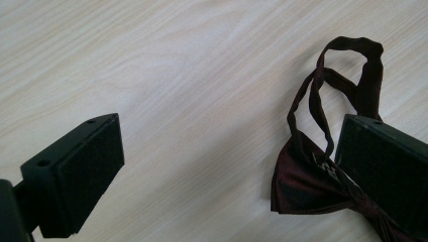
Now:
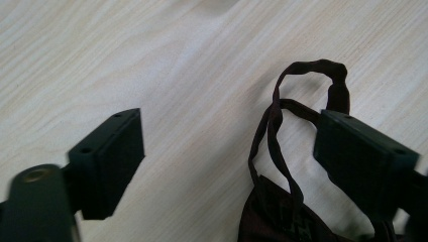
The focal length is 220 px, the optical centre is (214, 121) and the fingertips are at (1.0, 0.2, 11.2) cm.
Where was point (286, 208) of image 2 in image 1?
[319, 155]
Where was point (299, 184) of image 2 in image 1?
[335, 139]
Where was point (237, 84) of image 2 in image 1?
[284, 53]
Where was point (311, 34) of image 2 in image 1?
[352, 21]
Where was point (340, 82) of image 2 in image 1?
[376, 58]
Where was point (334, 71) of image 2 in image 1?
[371, 50]
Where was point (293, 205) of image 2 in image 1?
[326, 153]
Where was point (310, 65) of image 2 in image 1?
[352, 41]
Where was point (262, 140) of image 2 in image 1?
[304, 98]
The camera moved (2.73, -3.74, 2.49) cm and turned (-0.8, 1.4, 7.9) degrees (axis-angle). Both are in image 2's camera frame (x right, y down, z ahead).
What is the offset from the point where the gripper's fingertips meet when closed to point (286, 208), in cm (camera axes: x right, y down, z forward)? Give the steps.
Match in image 1: (319, 155)
Lens distortion: small
With the camera's turn undone = (319, 155) rotated by (0.8, -1.4, -7.9) degrees = (316, 137)
Parallax in y = 137 - 208 = -71 px
Pixels from centre = 137 - 121 = 16 px
Depth = (focal length * move down - pixels from centre * move ahead) / parallax = (220 * (-3.74) - 16 * 2.49) / (-71) = (-822.8 - 39.84) / (-71) = -862.64 / (-71) = 12.1 cm
Right of the camera = (x - centre x) * depth / focal length = (286 - 214) * 12.1 / 220 = 4.0 cm
Down from the camera = (y - centre y) * depth / focal length = (208 - 121) * 12.1 / 220 = 4.8 cm
Offset = (right, down, depth) - fingertips = (4.0, 4.8, 12.1) - (1.0, 0.2, 11.2) = (3.0, 4.6, 0.9) cm
Between the fingers? no
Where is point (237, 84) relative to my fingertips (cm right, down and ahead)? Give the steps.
Match in image 1: (284, 53)
Lens distortion: small
With the camera's turn undone = (284, 53) rotated by (0.8, -1.4, -7.9) degrees = (268, 42)
Parallax in y = 42 - 84 = -42 px
Pixels from centre = 42 - 121 = -79 px
Depth = (focal length * move down - pixels from centre * move ahead) / parallax = (220 * (-3.74) - (-79) * 2.49) / (-42) = (-822.8 - (-196.71)) / (-42) = -626.09 / (-42) = 14.9 cm
Right of the camera = (x - centre x) * depth / focal length = (237 - 214) * 14.9 / 220 = 1.6 cm
Down from the camera = (y - centre y) * depth / focal length = (84 - 121) * 14.9 / 220 = -2.5 cm
Offset = (right, down, depth) - fingertips = (1.6, -2.5, 14.9) - (1.0, 0.2, 11.2) = (0.6, -2.7, 3.7) cm
Between the fingers? no
